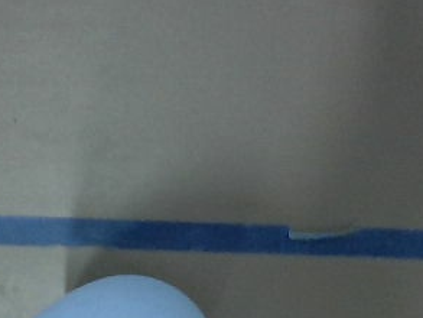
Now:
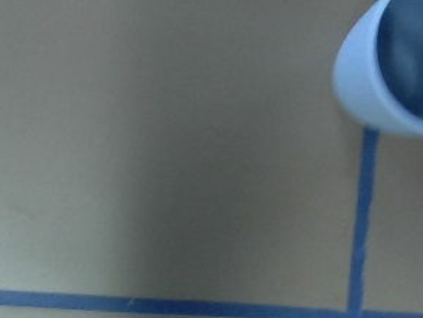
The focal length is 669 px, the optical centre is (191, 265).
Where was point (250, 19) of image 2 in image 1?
out of view
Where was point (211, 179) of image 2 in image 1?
out of view
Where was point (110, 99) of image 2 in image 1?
out of view
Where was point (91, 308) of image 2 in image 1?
out of view
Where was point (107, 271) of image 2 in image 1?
out of view
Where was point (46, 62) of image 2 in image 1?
out of view
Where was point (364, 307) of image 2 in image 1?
out of view
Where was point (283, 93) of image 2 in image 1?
out of view
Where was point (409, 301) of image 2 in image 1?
out of view
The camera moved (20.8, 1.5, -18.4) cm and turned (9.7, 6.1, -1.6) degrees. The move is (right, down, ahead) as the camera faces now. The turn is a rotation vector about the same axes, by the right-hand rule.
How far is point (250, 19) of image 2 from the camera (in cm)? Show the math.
Same point in image 1: out of view, so can't triangulate
Depth by eye: about 39.4 cm
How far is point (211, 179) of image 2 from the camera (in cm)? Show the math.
Same point in image 1: out of view, so can't triangulate
Depth by eye: about 40.6 cm
